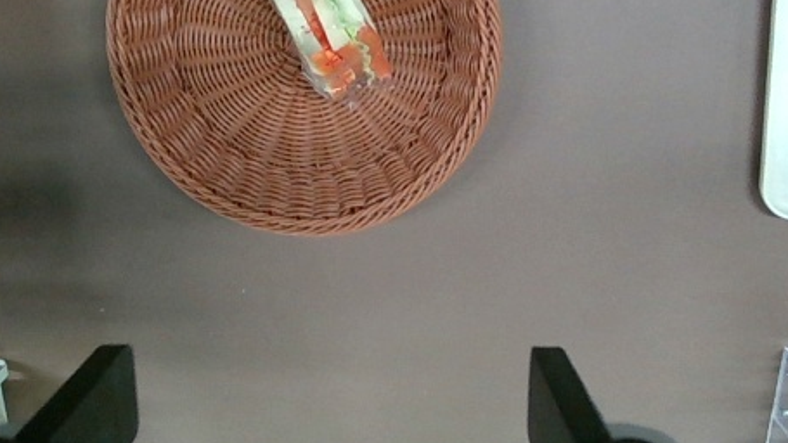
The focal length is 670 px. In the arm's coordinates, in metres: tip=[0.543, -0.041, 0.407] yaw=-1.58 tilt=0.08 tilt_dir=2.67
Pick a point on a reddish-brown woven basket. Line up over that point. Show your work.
Reddish-brown woven basket: at (219, 99)
Where the gripper would land: (387, 90)
Gap right in the image ~ -0.138 m
Gap up in the image ~ -0.006 m
Image right, in the arm's axes = (cos(yaw), sin(yaw)) = (cos(-1.58), sin(-1.58)) = (-0.009, -1.000)
Image up, in the arm's axes = (-sin(yaw), cos(yaw)) = (1.000, -0.009)
Move = gap right * image right + gap up * image up = -0.138 * (-0.009, -1.000) + (-0.006) * (1.000, -0.009) = (-0.005, 0.138) m
New position = tip + move = (0.543, -0.041) + (-0.005, 0.138) = (0.538, 0.097) m
Length of the move = sqrt((-0.005)**2 + 0.138**2) = 0.138 m
Already lined up (within 0.02 m)? 0.138 >= 0.02, so no
